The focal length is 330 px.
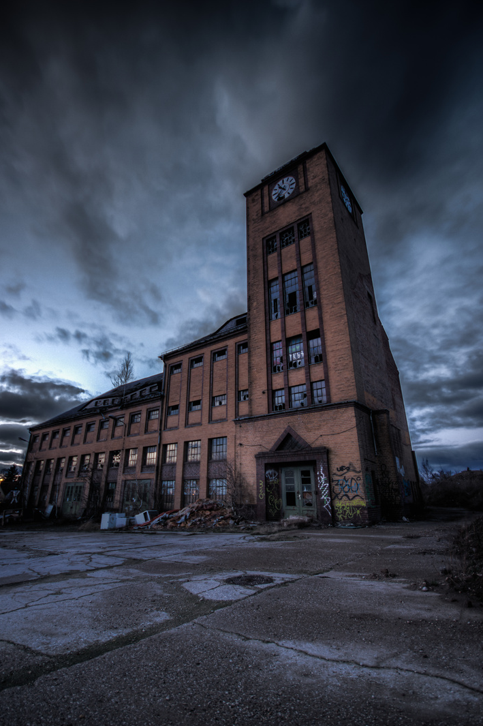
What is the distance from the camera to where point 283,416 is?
1705 cm

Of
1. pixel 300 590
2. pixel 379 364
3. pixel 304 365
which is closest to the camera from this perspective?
pixel 300 590

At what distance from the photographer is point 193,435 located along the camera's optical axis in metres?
23.2

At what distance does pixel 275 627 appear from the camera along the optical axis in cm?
271

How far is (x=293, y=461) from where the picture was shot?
1603 cm

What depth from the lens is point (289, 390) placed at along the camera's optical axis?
1779cm

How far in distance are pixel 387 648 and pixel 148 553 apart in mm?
6424

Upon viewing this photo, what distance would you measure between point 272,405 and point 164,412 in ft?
36.4

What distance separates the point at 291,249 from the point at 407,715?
68.4ft

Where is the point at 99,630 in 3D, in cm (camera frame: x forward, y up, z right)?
(273, -221, -117)

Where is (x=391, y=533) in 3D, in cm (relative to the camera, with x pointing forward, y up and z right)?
(1054, -545, 481)

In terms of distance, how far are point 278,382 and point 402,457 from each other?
376 inches

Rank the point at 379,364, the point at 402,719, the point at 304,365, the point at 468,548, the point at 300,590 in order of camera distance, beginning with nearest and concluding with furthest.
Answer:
the point at 402,719 → the point at 300,590 → the point at 468,548 → the point at 304,365 → the point at 379,364

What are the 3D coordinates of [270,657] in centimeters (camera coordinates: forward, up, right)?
(220, -197, 19)

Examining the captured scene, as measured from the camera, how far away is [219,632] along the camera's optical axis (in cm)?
263

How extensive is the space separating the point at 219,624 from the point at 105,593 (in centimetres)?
188

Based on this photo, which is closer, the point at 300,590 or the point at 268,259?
the point at 300,590

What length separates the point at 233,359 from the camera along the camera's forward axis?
22.6 metres

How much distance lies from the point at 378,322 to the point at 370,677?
23602mm

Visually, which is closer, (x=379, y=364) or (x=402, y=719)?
(x=402, y=719)

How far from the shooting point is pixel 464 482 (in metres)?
34.6

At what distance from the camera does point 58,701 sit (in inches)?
70.3

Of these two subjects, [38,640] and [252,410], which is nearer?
[38,640]
